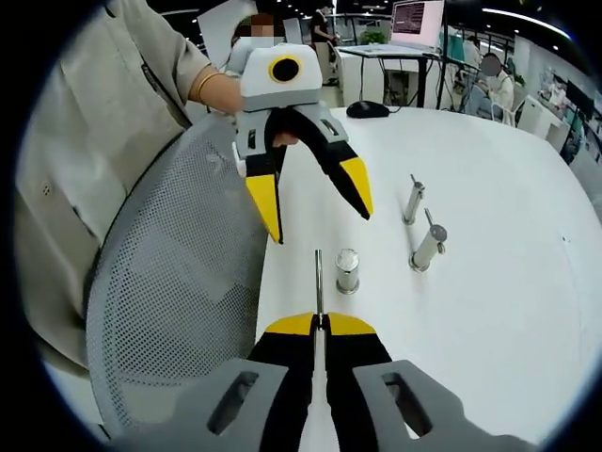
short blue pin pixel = not in this picture
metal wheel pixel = not in the image
lens-to-spot at x=323, y=257 distance (cm) = 23
depth at the spot at x=474, y=250 (cm) = 20
bare upright metal pin position in the image = x=348, y=270
